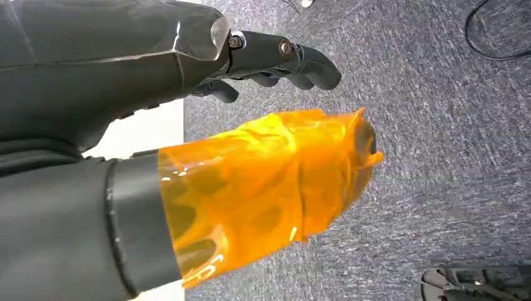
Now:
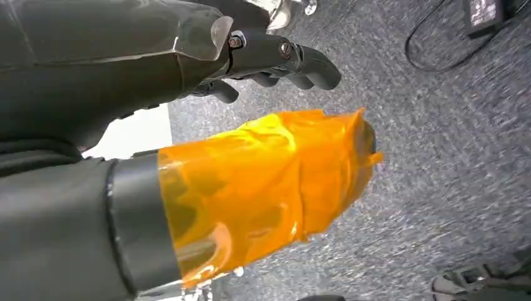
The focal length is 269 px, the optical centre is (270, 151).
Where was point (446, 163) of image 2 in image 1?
[473, 161]
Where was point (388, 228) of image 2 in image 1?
[392, 212]
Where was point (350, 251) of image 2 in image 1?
[347, 225]
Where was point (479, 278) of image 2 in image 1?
[475, 283]
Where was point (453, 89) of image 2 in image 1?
[507, 83]
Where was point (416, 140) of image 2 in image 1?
[447, 129]
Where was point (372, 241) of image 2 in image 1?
[372, 221]
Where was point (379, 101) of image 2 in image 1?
[417, 79]
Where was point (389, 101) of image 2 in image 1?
[429, 82]
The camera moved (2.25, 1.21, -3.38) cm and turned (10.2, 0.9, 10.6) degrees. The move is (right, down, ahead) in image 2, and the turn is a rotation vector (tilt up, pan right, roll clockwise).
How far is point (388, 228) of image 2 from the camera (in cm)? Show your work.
In image 1: (392, 212)
Lens distortion: small
With the camera's turn undone = (392, 212) rotated by (-10.2, -0.9, -10.6) degrees = (407, 239)
Parallax in x = 407 - 388 = 19 px
Pixels from centre = 407 - 270 = 137 px
Depth = (focal length * move right - pixels from centre * move ahead) / parallax = (269 * 2.25 - 137 * (-3.38)) / 19 = (605.25 - (-463.06)) / 19 = 1068.31 / 19 = 56.2 cm
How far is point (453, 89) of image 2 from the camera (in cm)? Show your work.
In image 1: (507, 83)
Lens distortion: small
With the camera's turn undone = (507, 83) rotated by (-10.2, -0.9, -10.6) degrees = (479, 93)
Parallax in x = 479 - 453 = 26 px
Pixels from centre = 479 - 270 = 209 px
Depth = (focal length * move right - pixels from centre * move ahead) / parallax = (269 * 2.25 - 209 * (-3.38)) / 26 = (605.25 - (-706.42)) / 26 = 1311.67 / 26 = 50.4 cm
